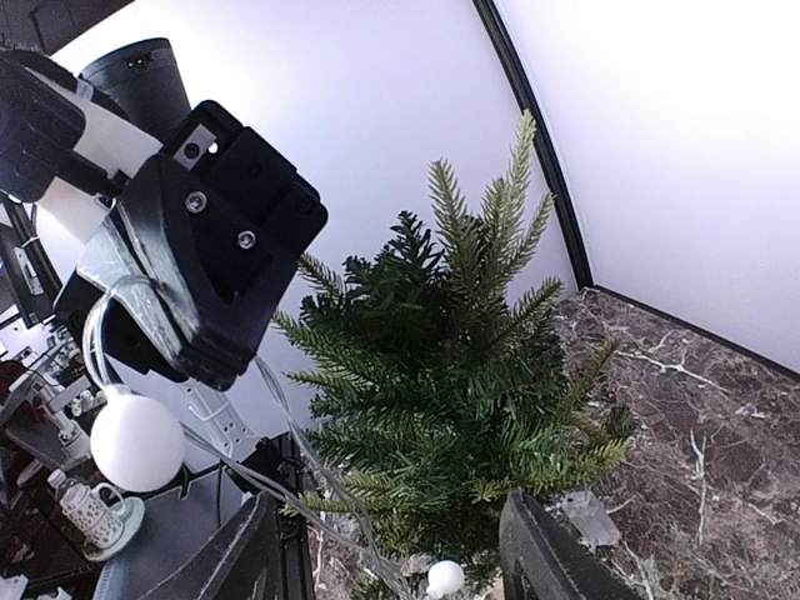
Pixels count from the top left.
Which side of the tree, left or right from the camera's view, is farther from the white ball bulb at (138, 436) for a hand to reach in? right
Taking x as the pixel column, increasing rightward, which object would argmax over x return: the tree or the white ball bulb? the tree
